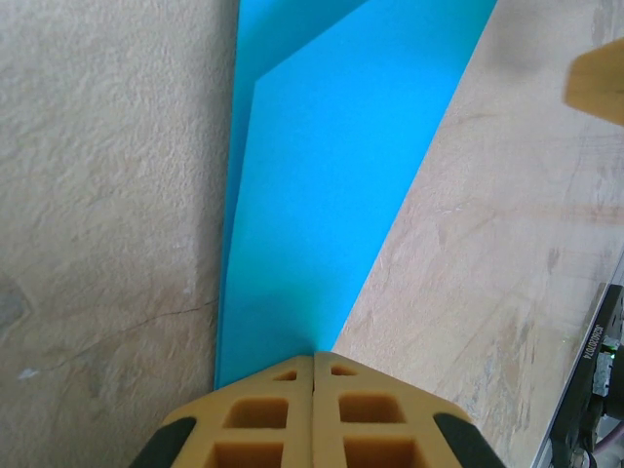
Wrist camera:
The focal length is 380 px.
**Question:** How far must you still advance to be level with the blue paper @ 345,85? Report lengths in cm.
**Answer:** 1.5 centimetres.

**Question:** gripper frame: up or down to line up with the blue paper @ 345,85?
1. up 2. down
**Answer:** 1.

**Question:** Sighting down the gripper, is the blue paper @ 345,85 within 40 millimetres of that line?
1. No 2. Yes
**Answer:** 1.

